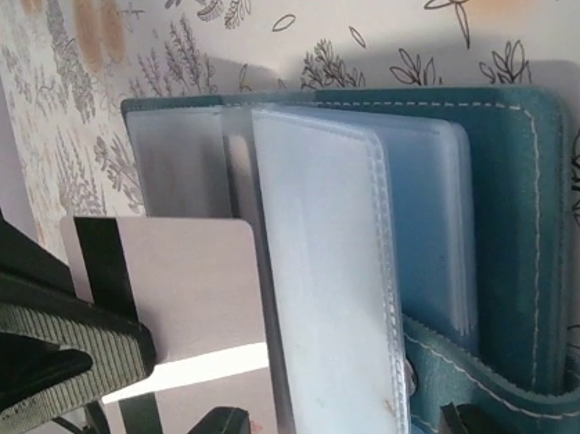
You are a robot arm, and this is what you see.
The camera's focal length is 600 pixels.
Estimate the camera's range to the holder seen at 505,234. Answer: 0.087 m
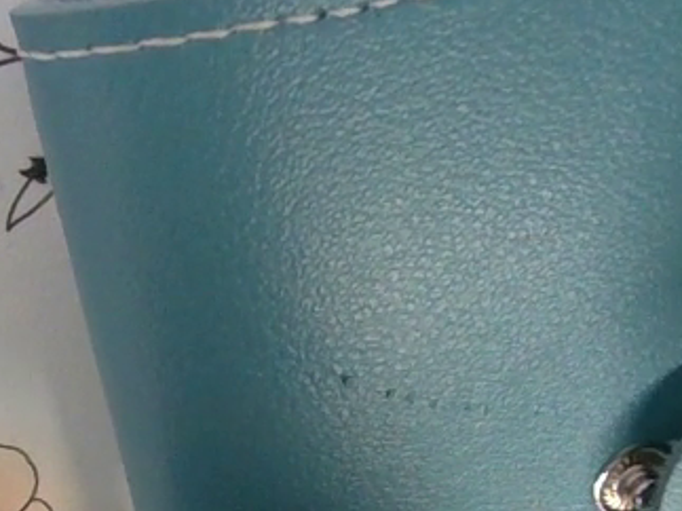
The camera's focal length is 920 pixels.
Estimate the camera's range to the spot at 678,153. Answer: 0.077 m
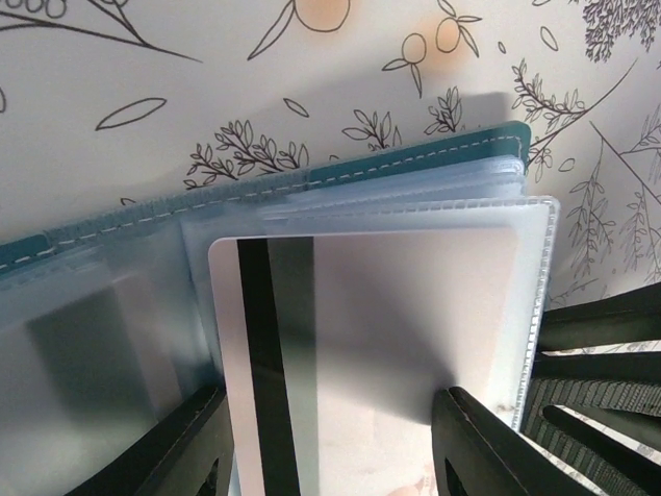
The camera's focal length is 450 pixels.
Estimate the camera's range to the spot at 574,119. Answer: 0.124 m
